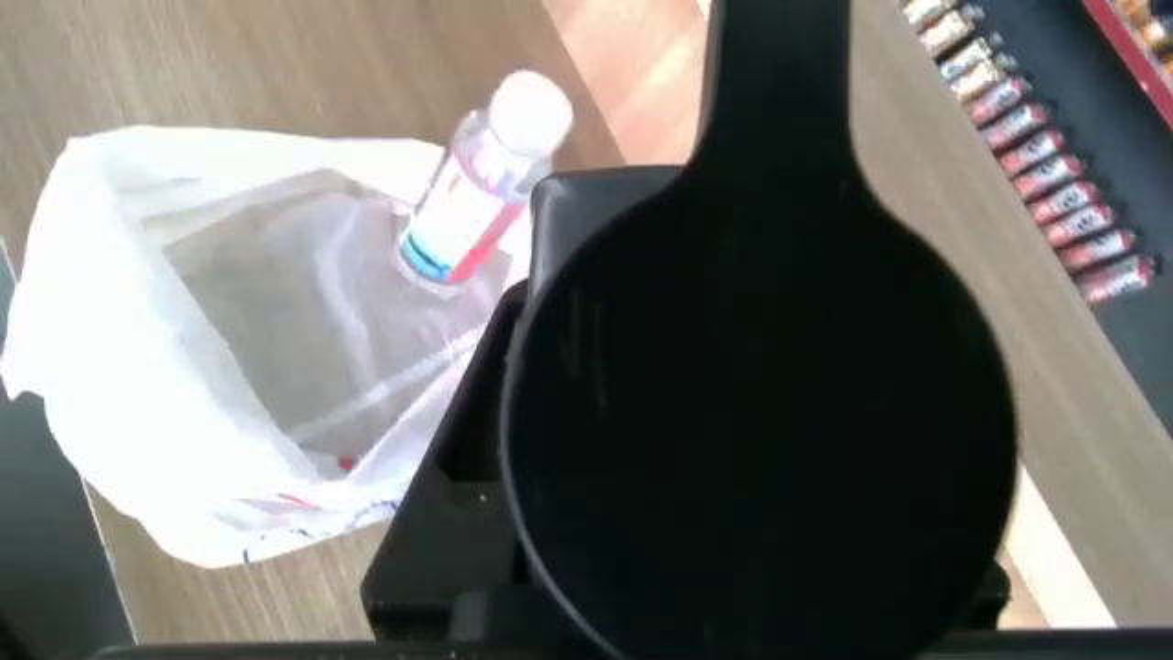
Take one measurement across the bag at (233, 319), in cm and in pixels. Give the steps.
Actual span ≈ 24.0 cm
Endpoints: (127, 514), (332, 142)
Span in pixels = √((332 − 127)² + (514 − 142)²) = 425 px
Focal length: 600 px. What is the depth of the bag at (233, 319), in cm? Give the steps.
Depth = focal length × actual span / span in pixels = 600 × 24.0 / 425 = 33.9 cm
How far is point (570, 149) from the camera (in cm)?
55.4
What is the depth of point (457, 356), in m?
0.396
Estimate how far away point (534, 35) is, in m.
0.568
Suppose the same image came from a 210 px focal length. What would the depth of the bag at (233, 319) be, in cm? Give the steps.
Depth = focal length × actual span / span in pixels = 210 × 24.0 / 425 = 11.9 cm
